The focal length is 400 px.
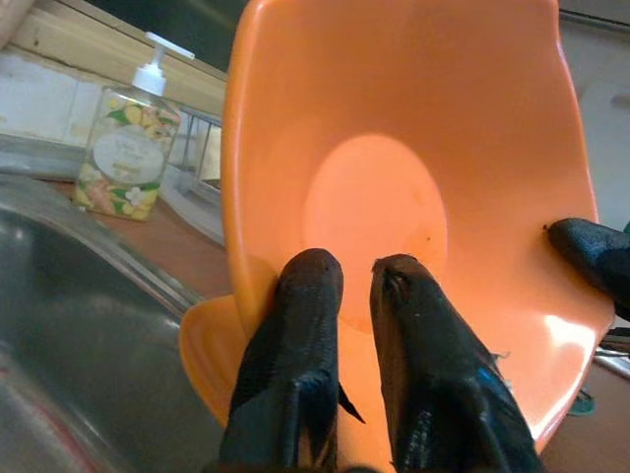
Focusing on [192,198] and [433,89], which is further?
[192,198]

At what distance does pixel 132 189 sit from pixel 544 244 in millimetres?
369

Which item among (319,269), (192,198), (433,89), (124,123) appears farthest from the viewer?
(192,198)

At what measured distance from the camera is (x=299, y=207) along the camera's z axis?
0.134m

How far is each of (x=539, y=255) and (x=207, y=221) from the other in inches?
14.07

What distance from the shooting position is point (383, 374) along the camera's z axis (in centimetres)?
7.8

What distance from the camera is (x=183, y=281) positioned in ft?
1.136

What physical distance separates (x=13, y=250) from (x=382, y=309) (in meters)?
0.366

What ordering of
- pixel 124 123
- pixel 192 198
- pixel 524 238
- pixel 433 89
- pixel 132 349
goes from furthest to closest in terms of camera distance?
pixel 192 198 → pixel 124 123 → pixel 132 349 → pixel 524 238 → pixel 433 89

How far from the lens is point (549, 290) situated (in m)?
0.198

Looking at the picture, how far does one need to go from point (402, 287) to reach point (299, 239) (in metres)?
0.059

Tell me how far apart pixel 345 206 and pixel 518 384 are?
0.108 m

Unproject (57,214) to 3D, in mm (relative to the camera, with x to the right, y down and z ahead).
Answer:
(-232, -22, 350)

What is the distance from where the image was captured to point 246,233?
83 mm

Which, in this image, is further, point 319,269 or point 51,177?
point 51,177

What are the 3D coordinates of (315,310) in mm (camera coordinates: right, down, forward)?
(-1, 13, 70)

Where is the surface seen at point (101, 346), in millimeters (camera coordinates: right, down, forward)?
(-178, 88, 324)

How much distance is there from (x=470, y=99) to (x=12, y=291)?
1.257 ft

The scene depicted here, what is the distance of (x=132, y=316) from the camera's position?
31.1cm

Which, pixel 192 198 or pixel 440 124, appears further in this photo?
pixel 192 198

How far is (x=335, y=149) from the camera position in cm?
15.1

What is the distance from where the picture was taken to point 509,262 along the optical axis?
0.661 feet

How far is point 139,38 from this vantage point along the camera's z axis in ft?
1.690
